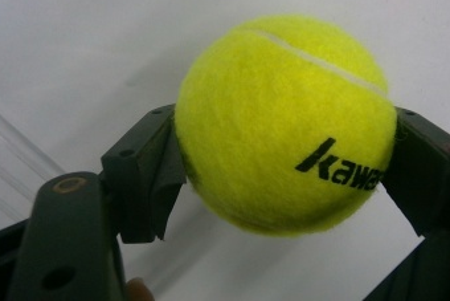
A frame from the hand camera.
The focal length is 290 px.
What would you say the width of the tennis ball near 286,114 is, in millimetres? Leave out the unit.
52
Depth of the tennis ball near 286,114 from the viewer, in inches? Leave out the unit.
2
